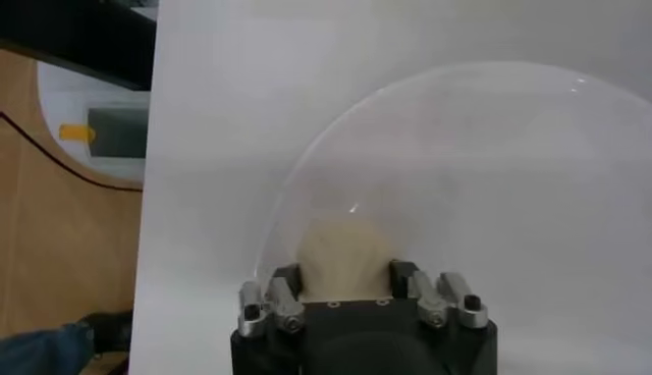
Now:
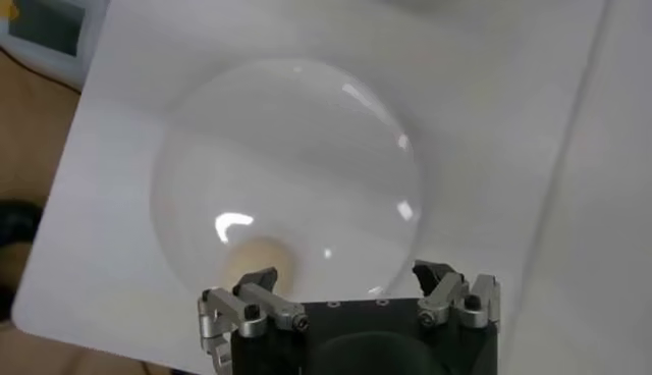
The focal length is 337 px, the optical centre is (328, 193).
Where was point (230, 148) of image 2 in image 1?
hidden
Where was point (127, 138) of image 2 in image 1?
[212, 266]
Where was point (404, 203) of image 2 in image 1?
out of view
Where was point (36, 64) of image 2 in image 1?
[117, 177]
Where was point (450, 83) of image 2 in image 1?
out of view
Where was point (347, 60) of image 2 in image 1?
[511, 50]
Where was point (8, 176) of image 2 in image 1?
[117, 289]
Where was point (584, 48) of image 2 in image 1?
out of view
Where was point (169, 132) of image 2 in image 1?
[267, 244]
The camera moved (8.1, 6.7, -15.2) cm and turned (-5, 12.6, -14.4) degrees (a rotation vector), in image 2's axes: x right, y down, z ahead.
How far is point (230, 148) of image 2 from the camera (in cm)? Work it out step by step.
In image 1: hidden, so can't triangulate
Estimated depth ~ 39.6 cm
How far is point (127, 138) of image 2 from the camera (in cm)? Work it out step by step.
In image 1: (212, 266)
Lens distortion: small
Corrected for the turn = (212, 266) rotated by (5, -12.6, 14.4) degrees = (111, 198)
Parallax in y = 198 - 138 = 60 px
Pixels from centre = 198 - 193 = 5 px
Depth = (focal length * move down - pixels from centre * move ahead) / parallax = (337 * 6.7 - 5 * (-15.2)) / 60 = (2257.9 - (-76)) / 60 = 2333.9 / 60 = 38.9 cm
